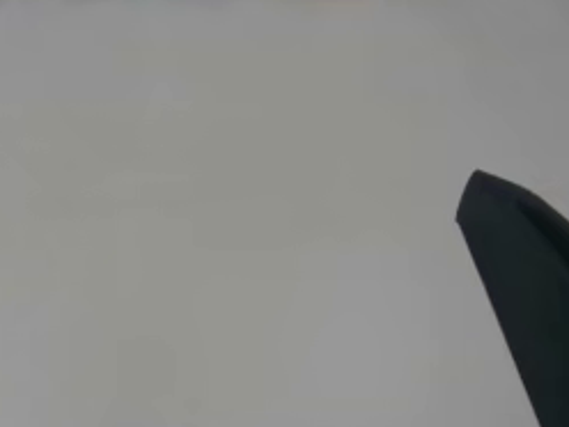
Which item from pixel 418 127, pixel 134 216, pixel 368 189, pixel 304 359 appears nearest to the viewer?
pixel 304 359

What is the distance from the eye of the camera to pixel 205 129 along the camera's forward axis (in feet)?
1.23

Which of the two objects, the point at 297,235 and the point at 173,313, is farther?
the point at 297,235

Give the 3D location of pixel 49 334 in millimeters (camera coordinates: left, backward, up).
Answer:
(88, -270, -46)

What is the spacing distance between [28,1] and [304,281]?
10.68 inches

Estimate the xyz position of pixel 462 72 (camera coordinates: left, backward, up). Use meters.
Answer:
(-0.094, -0.443, 0.078)

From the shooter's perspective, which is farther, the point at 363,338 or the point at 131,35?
the point at 131,35

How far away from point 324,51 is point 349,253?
161 mm

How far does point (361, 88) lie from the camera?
1.378 ft

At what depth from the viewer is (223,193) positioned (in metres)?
0.34

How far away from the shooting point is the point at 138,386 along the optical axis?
0.857 feet

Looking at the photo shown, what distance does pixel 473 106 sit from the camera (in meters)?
0.42

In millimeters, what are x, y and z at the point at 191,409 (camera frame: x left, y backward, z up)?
(33, -258, -69)

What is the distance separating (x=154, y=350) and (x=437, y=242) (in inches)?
5.28

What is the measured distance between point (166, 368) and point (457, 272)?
0.426 feet

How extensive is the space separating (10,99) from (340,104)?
0.17 meters

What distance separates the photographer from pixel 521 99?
16.93 inches

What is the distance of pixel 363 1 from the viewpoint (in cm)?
49.5

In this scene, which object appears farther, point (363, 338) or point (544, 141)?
point (544, 141)

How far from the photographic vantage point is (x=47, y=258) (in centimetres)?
29.7

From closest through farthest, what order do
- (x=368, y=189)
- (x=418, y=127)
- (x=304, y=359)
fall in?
(x=304, y=359)
(x=368, y=189)
(x=418, y=127)

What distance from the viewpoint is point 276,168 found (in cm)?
36.0

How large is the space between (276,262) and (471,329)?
77 mm
